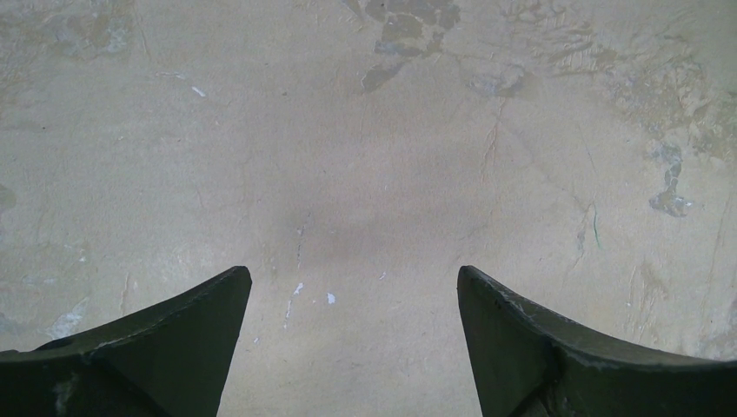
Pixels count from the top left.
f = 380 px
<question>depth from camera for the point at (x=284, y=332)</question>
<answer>Around 24.0 centimetres</answer>
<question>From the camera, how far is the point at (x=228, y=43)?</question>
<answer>Around 24.1 centimetres</answer>
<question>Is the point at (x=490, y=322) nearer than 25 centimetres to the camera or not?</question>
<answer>Yes</answer>
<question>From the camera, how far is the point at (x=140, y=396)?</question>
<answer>Around 7.6 centimetres</answer>
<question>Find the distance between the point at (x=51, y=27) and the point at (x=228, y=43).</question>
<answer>Around 10.2 centimetres</answer>
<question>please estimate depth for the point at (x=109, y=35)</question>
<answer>Around 22.9 centimetres</answer>
